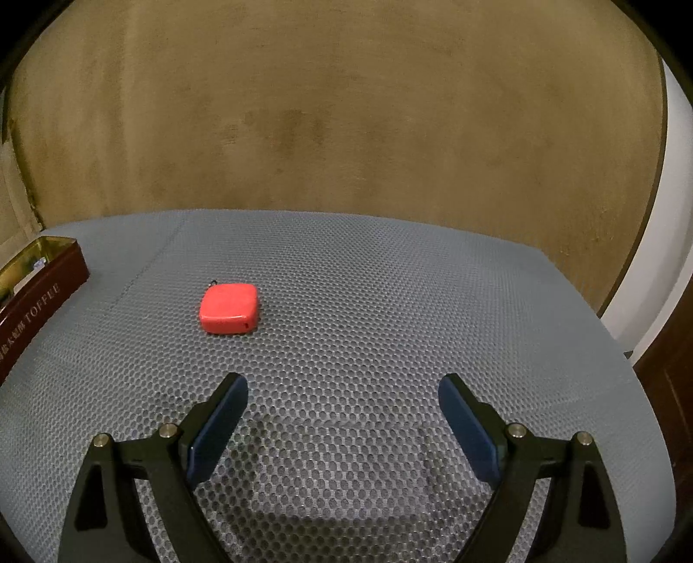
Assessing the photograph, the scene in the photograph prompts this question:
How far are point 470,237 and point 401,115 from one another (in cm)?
21.8

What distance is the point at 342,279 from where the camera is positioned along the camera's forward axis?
0.253m

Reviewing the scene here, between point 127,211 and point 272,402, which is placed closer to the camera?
point 272,402

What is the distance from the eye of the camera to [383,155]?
1.065 feet

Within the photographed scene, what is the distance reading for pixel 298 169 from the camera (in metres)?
0.332

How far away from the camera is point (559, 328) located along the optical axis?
24.3cm

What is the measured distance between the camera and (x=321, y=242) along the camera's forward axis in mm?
302

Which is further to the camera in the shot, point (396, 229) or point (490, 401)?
point (396, 229)

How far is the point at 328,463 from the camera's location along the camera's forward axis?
0.123 m

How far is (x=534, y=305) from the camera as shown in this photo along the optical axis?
0.271 meters

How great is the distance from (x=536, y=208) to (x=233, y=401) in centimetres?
52.6

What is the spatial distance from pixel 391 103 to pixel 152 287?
0.353m

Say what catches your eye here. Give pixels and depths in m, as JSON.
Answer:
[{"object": "small red square case", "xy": [229, 307], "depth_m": 0.176}]

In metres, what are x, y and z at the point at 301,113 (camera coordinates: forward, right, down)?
(0.281, -0.055, -0.238)

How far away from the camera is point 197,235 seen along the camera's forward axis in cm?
28.8

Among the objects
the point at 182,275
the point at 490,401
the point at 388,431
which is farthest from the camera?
the point at 182,275

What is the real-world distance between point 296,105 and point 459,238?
0.304 m

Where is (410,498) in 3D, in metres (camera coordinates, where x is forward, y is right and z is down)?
(0.110, 0.036, 0.109)
